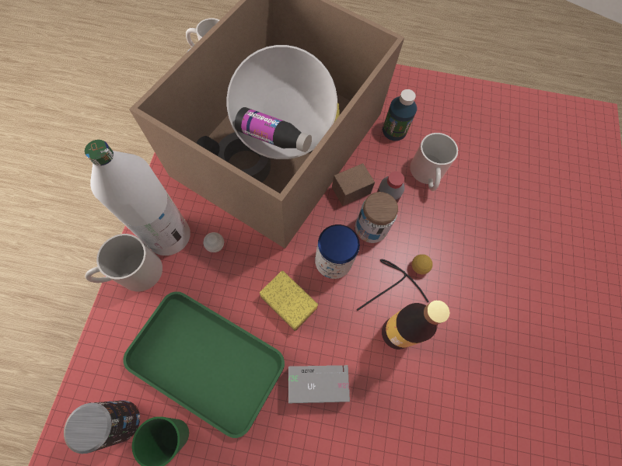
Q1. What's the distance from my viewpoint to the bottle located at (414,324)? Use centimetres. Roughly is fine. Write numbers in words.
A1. Fifty-nine centimetres

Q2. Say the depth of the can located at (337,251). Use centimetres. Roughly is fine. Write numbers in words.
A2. Sixty-nine centimetres

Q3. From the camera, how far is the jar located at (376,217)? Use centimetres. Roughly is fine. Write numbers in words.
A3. Seventy-two centimetres

